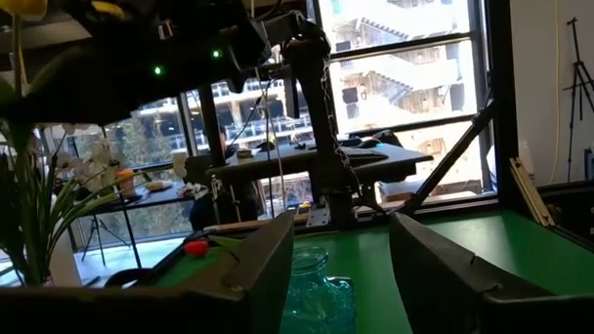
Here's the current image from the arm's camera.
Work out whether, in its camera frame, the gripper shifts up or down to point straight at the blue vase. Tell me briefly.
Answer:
I'd say down.
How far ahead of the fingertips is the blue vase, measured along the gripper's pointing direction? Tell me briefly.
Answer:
Looks like 12.1 cm.
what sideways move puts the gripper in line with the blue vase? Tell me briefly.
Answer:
0.7 cm left to line up with the blue vase.
